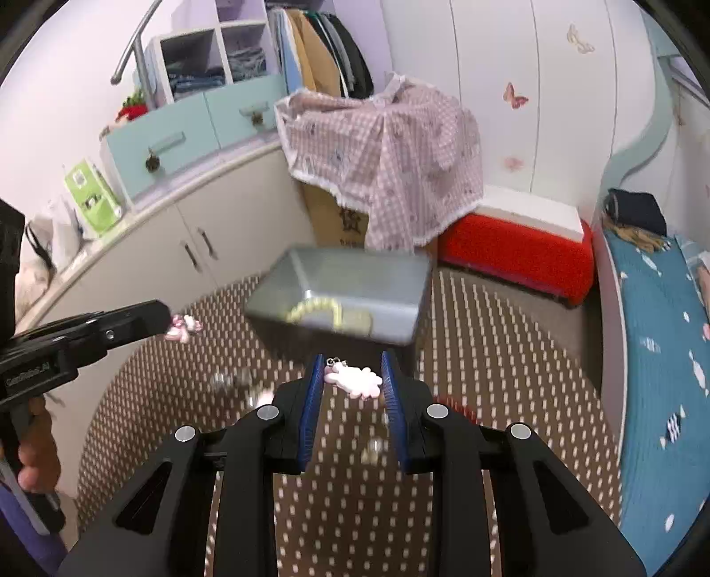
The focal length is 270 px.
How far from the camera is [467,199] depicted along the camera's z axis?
3.549 feet

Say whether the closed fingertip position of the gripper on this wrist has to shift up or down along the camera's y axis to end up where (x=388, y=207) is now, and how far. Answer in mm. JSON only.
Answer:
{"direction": "up", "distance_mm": 295}

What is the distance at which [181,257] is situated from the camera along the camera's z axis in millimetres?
752

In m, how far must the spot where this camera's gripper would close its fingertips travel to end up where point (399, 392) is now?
0.043

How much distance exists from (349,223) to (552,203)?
3.372ft

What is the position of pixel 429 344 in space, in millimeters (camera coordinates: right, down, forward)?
(74, 45, 245)

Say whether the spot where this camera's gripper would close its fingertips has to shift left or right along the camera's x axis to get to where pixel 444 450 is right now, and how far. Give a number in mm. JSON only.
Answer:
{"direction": "right", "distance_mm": 23}

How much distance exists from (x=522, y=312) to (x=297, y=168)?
915 millimetres

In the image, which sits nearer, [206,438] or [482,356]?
[206,438]

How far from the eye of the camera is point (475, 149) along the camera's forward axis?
3.404 ft

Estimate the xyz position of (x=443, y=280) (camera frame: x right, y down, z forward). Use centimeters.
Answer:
(10.7, -1.7, 30.3)

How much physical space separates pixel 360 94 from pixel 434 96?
396 mm

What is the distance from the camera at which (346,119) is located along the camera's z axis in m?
0.722

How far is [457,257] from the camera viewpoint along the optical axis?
127.3 cm

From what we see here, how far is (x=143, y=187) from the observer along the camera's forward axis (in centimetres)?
64.3

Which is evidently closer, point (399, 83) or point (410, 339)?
point (410, 339)

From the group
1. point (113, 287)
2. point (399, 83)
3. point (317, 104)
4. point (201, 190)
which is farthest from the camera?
point (399, 83)

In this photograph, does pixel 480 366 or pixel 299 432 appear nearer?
pixel 299 432

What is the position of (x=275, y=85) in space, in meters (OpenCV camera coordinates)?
(-0.306, -0.866, 0.857)

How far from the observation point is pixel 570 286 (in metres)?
0.959

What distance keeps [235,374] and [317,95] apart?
1041 mm

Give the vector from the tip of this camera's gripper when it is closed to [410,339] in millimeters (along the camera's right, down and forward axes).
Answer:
(37, -9, 42)

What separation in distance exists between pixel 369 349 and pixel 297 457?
0.414ft

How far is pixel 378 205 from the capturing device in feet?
2.496

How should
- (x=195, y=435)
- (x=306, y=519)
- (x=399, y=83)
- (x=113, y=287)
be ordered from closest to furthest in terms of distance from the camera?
(x=195, y=435) → (x=306, y=519) → (x=113, y=287) → (x=399, y=83)

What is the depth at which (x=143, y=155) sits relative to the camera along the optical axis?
0.595 m

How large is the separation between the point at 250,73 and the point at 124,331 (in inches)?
47.06
